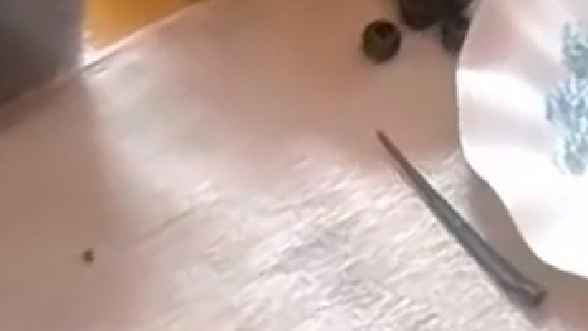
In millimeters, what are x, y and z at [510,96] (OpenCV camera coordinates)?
(84, -27, 482)

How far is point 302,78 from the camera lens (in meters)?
0.500

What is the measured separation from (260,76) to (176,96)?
0.113 feet

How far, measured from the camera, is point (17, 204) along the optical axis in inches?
18.11

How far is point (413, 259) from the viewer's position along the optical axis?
0.450 m

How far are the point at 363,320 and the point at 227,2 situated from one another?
15.6cm

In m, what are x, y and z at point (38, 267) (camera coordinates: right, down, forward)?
(-0.089, 0.036, 0.447)

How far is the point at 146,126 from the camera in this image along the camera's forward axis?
0.482 m

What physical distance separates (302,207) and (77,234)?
3.19 inches

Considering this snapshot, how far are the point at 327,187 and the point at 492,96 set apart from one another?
2.93 inches

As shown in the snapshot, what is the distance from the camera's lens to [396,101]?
1.615 feet

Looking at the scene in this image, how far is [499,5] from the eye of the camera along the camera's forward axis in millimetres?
500

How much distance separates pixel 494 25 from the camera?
495mm

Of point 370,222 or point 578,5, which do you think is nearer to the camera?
point 370,222

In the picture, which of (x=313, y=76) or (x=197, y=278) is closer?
(x=197, y=278)

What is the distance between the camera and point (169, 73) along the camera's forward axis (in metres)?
0.498

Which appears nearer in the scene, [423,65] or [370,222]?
[370,222]

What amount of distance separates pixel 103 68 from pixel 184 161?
55 mm

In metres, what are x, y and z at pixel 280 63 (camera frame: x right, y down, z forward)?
(-0.005, -0.041, 0.504)

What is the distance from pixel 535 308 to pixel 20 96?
0.207 meters

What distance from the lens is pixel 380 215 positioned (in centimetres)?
45.8
